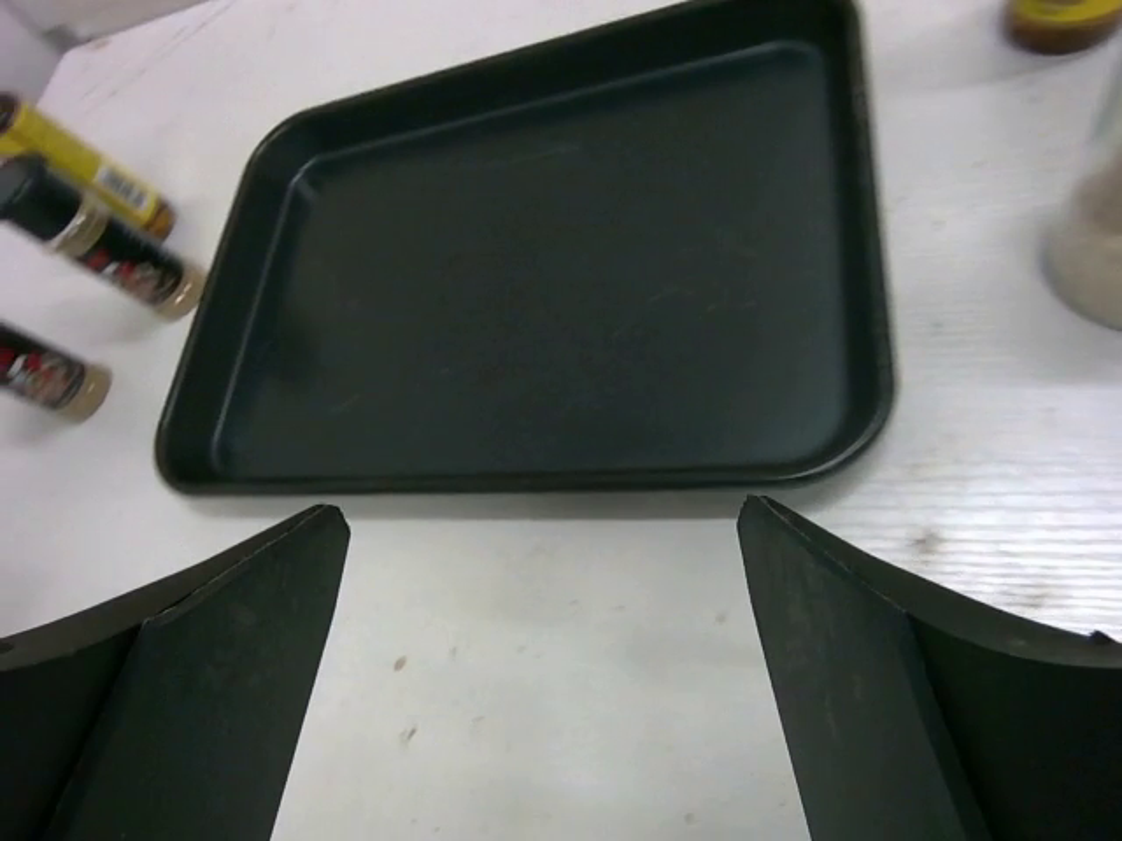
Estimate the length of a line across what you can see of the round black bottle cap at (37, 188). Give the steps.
True size ≈ 3.2 cm
Edges: (18, 225), (49, 168)
Size in pixels = √((49 − 18)² + (225 − 168)²) = 65 px
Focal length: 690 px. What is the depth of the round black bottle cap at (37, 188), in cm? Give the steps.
Depth = focal length × true size ÷ size in pixels = 690 × 3.2 ÷ 65 = 34.0 cm
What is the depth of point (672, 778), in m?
0.224
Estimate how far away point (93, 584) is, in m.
0.360
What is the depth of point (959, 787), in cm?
6.7
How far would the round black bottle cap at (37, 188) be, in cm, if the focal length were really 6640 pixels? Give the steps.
Depth = focal length × true size ÷ size in pixels = 6640 × 3.2 ÷ 65 = 326.9 cm
